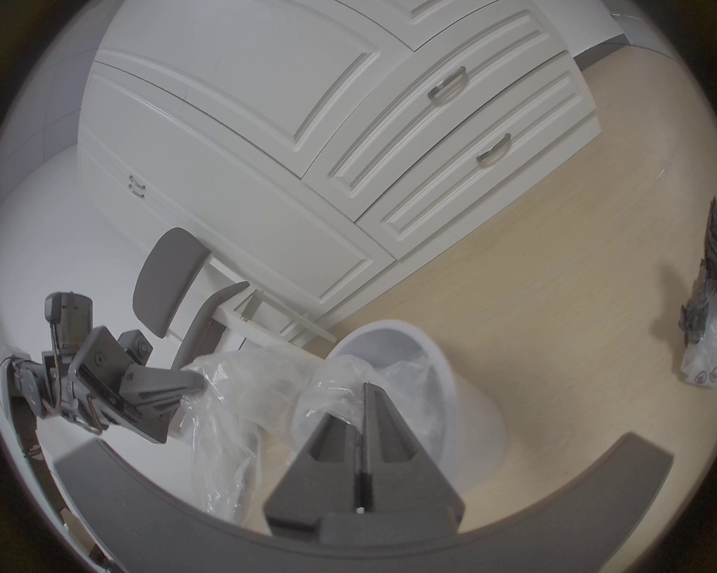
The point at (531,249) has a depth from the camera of 330 millimeters.
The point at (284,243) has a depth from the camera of 589 millimeters.
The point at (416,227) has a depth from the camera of 514 millimeters.
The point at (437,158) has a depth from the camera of 383 millimeters.
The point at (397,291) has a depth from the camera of 651 millimeters.
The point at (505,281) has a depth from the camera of 352 millimeters.
